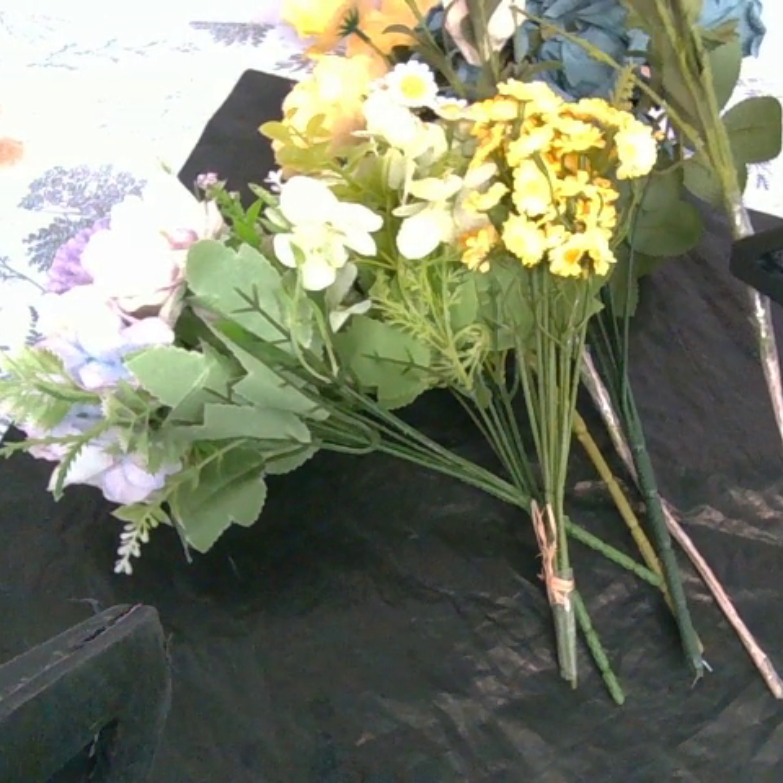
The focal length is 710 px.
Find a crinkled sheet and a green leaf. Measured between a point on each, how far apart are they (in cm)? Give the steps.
Crinkled sheet: pixel (33, 106), depth: about 44.2 cm
Green leaf: pixel (754, 121), depth: about 40.0 cm
Offset across the image: about 44.0 cm
Depth offset = 44.2 - 40.0 = 4.2 cm
Distance = sqrt(offset across the image^2 + depth offset^2) = sqrt(44.0^2 + 4.2^2) = 44.2 cm
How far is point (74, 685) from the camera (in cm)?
7.5
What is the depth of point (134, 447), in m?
0.24
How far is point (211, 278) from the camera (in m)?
0.26
